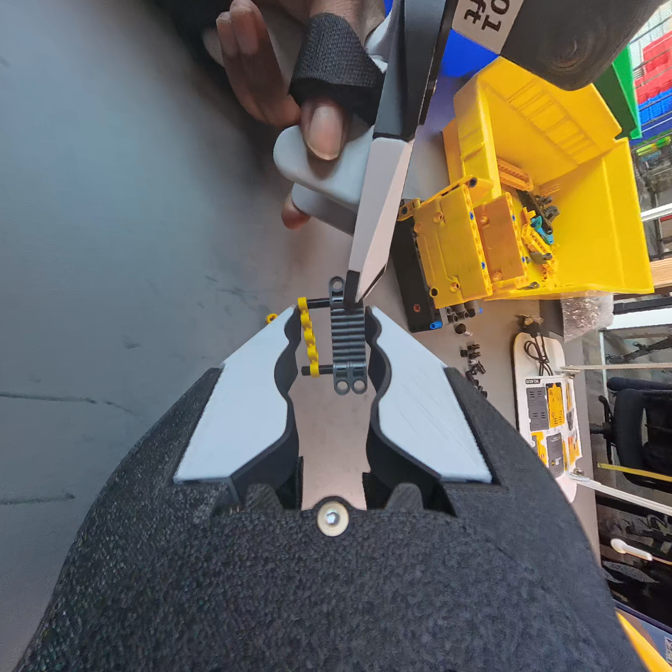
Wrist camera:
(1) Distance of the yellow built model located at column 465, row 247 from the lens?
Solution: 18.2cm.
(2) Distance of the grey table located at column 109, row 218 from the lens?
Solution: 13.0cm.
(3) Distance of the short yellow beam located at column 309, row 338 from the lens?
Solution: 13.4cm.
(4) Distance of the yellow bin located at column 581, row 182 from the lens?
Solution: 41.5cm.
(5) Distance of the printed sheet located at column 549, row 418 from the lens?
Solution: 35.5cm.
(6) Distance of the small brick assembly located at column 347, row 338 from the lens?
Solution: 13.3cm.
